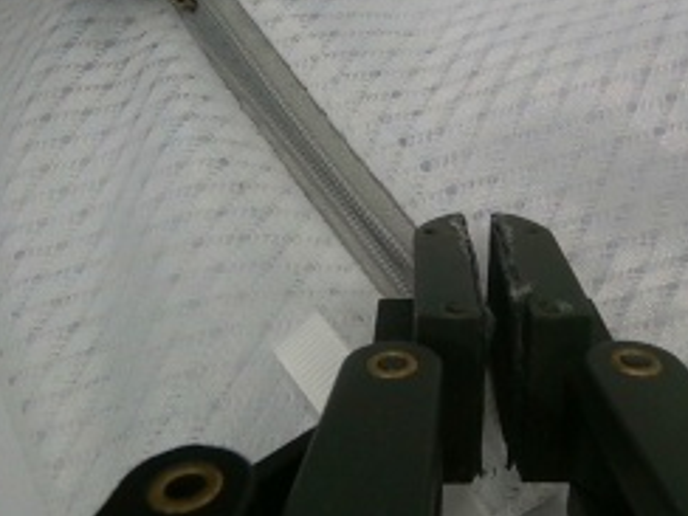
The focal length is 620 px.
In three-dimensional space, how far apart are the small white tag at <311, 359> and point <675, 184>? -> 0.075 metres
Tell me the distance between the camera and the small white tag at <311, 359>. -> 0.090 metres
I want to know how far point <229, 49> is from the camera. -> 0.148 metres
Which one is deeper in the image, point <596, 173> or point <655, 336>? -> Point <596, 173>
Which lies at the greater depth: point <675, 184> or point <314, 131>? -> Point <314, 131>
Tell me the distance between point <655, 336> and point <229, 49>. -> 0.113 metres
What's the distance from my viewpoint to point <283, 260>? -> 0.109 metres
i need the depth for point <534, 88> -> 0.126 metres
